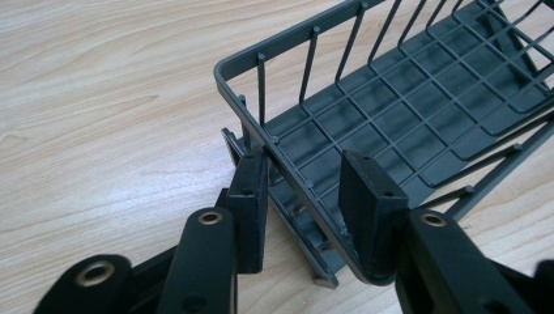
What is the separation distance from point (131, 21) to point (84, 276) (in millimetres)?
247

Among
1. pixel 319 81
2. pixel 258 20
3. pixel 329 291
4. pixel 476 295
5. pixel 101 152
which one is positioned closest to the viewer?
pixel 476 295

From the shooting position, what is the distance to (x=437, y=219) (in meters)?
0.070

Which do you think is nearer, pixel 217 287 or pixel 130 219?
pixel 217 287

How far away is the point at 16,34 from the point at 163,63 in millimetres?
124

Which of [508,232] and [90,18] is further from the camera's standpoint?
[90,18]

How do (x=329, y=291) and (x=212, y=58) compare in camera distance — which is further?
(x=212, y=58)

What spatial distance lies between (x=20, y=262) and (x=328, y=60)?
0.251m

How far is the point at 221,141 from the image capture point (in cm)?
20.3

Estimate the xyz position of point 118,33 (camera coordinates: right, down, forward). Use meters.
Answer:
(-0.132, -0.103, 0.235)

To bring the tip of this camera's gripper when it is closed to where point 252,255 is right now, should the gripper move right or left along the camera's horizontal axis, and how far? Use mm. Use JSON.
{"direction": "left", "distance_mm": 17}

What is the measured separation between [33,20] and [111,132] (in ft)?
0.440

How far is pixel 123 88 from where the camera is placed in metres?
0.215

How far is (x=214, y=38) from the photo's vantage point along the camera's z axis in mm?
238

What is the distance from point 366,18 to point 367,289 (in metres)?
0.225

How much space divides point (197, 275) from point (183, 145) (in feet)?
0.519

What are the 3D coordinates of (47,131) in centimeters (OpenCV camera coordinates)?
(-16.2, -1.8, 19.9)

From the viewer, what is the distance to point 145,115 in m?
0.207

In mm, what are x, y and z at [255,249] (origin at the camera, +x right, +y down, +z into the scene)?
(-5, 25, 76)

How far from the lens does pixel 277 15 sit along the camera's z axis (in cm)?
25.2

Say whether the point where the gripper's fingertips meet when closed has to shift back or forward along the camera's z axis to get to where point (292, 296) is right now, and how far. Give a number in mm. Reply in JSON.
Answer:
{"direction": "forward", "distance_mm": 55}

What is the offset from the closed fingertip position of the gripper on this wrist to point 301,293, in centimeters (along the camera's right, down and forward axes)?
(0.5, 7.5, 5.6)

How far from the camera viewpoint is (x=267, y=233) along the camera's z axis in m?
0.180

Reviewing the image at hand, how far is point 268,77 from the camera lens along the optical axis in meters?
0.226

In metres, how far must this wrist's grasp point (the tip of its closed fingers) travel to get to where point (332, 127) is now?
0.085

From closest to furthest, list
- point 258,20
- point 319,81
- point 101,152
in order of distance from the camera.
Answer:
1. point 101,152
2. point 319,81
3. point 258,20

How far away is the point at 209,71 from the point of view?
225 mm
